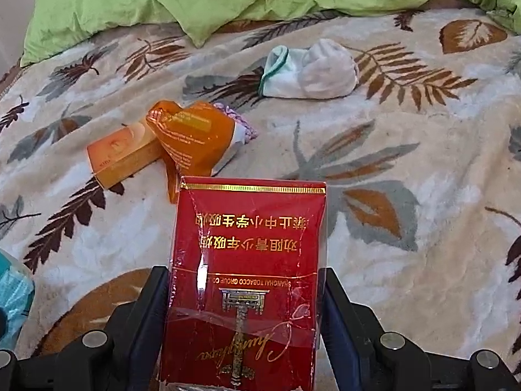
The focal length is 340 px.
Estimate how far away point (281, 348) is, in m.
0.10
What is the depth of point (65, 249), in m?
0.26
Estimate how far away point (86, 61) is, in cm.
52.4
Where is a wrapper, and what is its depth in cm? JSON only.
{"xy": [242, 328], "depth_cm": 10.1}
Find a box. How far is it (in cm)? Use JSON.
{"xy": [126, 151], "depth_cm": 28.7}
